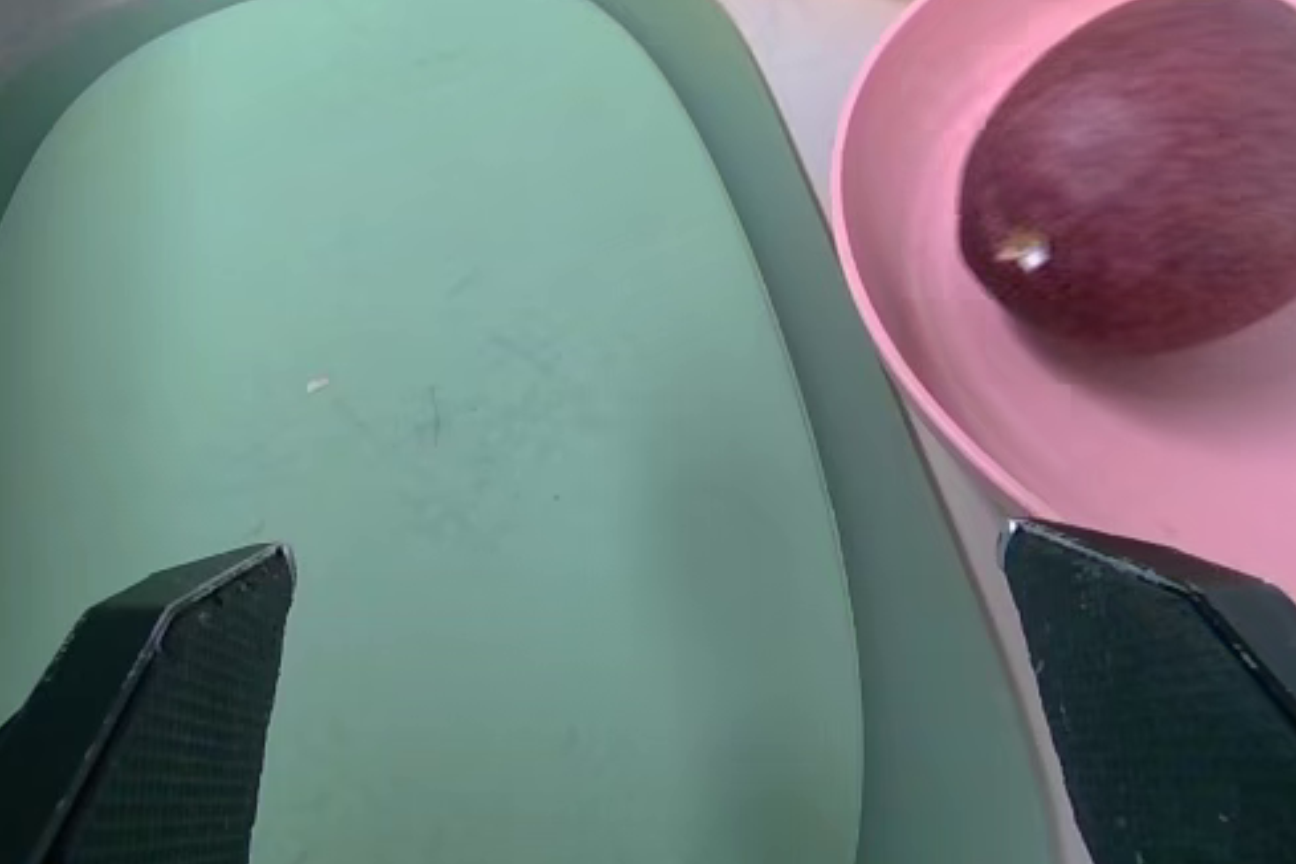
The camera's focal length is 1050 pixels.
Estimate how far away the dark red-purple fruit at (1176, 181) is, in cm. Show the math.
True span ≈ 5.7 cm
Endpoints: (1049, 54), (1293, 297)
Apparent span = √((1293 − 1049)² + (297 − 54)²) = 344 px
Distance = focal length × true span / apparent span = 1050 × 5.7 / 344 = 17.4 cm
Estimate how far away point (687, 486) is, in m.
0.200
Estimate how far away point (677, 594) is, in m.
0.189
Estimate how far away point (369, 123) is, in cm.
26.3
